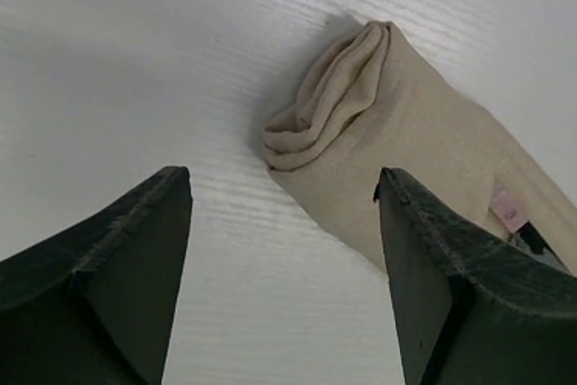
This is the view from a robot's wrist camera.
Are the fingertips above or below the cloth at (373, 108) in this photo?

below

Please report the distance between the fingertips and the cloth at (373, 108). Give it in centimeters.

10.6

